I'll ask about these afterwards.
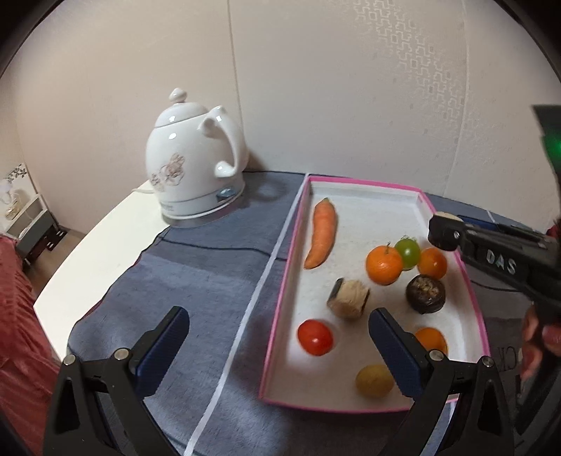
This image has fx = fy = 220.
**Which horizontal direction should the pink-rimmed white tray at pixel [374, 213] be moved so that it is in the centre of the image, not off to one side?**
Left

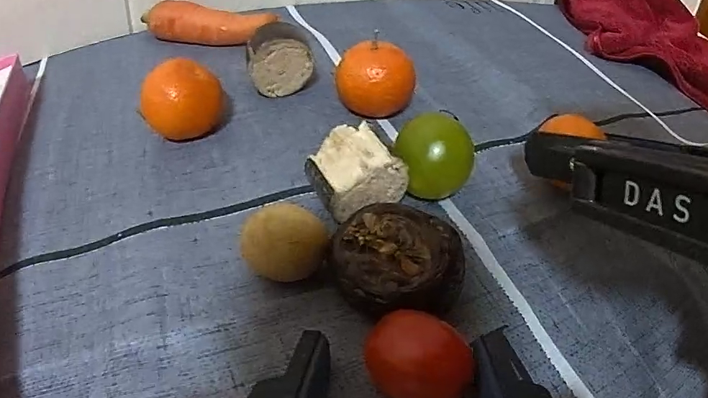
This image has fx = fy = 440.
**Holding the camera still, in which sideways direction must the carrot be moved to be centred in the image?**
Right

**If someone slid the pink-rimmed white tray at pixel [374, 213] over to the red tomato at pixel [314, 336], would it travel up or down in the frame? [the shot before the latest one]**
Down

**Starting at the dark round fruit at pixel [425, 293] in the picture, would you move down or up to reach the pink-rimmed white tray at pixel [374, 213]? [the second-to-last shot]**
Up

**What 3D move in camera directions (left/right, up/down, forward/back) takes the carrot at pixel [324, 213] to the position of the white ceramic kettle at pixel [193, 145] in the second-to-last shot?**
0.162 m to the left, 0.089 m up, 0.014 m back

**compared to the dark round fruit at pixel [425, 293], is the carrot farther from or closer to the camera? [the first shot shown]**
Farther

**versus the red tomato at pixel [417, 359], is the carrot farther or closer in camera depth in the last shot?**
Farther

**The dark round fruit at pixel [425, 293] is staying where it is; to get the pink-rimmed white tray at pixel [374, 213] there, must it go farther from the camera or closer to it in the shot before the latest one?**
Closer

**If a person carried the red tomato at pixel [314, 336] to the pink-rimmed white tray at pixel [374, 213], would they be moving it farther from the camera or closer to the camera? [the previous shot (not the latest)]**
Farther

